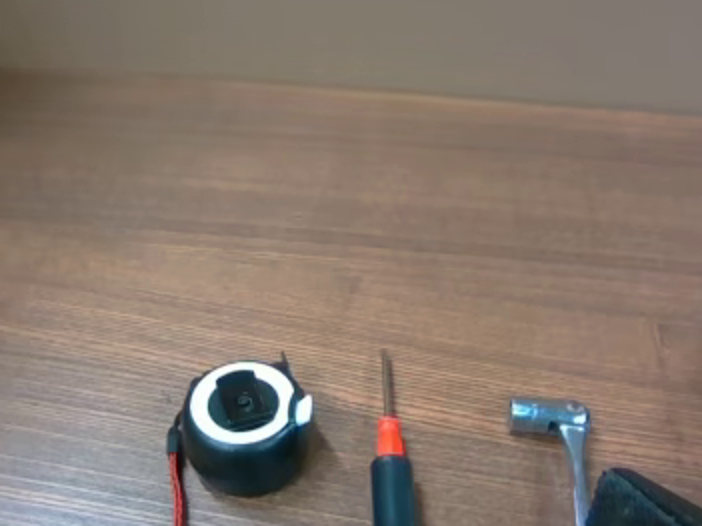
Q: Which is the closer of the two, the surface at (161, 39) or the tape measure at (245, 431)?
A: tape measure at (245, 431)
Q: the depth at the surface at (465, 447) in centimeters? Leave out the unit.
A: 29.7
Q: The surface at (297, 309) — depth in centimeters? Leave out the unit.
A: 37.0
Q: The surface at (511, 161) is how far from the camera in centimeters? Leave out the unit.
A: 51.2
